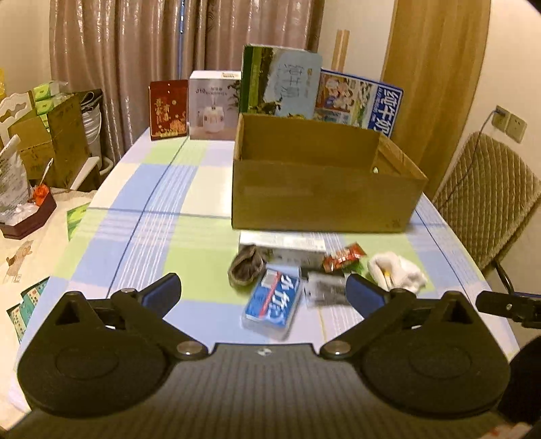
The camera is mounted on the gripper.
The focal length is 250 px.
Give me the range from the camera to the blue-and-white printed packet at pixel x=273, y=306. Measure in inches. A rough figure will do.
11 inches.
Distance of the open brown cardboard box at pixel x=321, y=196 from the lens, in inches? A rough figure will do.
About 15 inches.
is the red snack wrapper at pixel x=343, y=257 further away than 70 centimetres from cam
no
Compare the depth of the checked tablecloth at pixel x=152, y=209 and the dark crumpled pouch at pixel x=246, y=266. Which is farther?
The checked tablecloth is farther.
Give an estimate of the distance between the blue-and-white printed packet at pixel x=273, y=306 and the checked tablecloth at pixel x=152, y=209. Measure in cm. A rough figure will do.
Roughly 29 centimetres in a straight line.
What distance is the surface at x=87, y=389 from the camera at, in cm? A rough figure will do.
It's 4 centimetres away.
